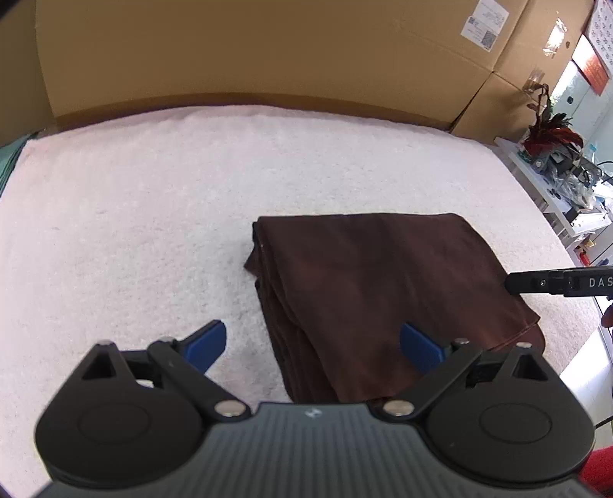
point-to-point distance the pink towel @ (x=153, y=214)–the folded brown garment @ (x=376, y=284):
172 mm
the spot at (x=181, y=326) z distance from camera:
159 mm
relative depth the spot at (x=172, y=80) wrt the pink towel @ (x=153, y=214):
66 mm
